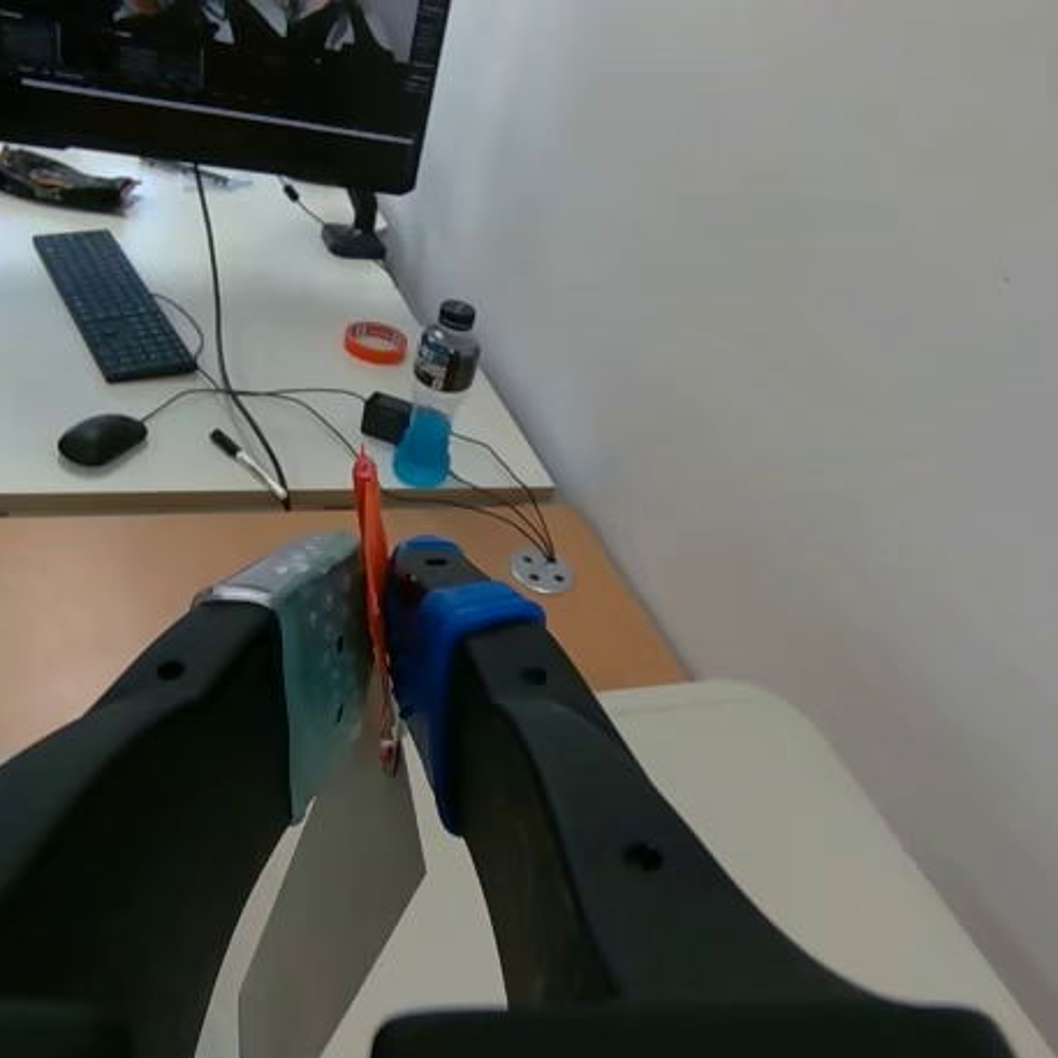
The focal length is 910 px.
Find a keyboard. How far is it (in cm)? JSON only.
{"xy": [133, 341], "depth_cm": 113.9}
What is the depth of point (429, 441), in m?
1.055
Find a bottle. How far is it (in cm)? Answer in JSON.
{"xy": [445, 364], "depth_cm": 97.4}
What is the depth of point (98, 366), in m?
1.091
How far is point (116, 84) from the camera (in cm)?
114.9
